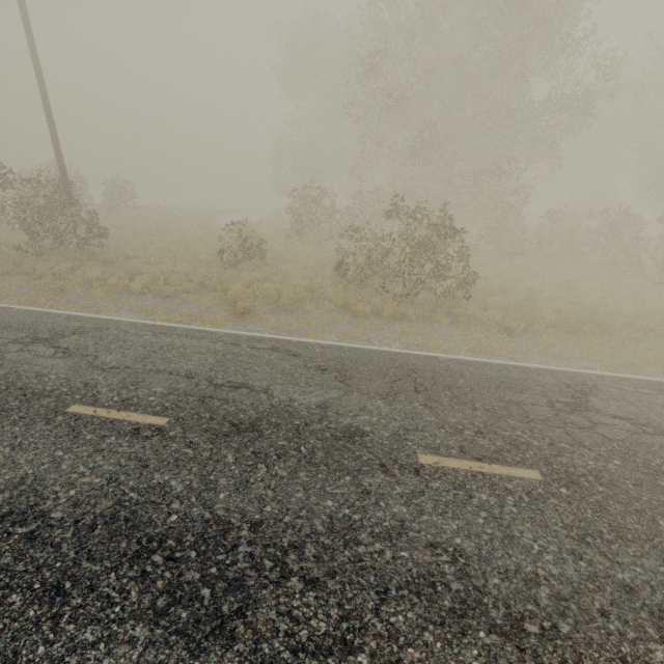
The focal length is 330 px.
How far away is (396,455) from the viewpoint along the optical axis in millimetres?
5074

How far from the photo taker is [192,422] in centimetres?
548

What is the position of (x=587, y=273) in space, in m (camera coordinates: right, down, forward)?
(12.49, -2.86, 16.22)

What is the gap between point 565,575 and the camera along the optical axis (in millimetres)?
3682

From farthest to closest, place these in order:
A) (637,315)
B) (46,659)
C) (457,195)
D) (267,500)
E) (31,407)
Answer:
(457,195)
(637,315)
(31,407)
(267,500)
(46,659)

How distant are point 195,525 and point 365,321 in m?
7.22

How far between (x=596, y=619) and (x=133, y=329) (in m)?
9.79

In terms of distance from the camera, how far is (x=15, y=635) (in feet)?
9.90

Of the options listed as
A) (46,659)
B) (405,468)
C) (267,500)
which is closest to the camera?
(46,659)

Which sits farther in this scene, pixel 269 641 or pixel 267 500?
pixel 267 500

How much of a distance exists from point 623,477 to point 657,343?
7621 mm

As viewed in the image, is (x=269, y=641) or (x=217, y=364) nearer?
(x=269, y=641)

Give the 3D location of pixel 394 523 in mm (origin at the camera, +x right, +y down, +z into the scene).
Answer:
(778, 2372, 4113)

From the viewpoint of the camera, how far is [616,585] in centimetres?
362

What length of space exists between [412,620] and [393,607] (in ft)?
0.65

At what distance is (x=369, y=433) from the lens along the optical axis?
5488 mm

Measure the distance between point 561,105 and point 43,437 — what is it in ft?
67.9

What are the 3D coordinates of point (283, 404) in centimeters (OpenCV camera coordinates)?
(-88, 131, 605)

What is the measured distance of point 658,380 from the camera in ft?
25.4

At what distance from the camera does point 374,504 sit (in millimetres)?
4324

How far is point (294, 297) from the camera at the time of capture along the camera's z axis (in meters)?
10.6

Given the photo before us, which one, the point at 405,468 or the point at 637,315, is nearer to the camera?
the point at 405,468
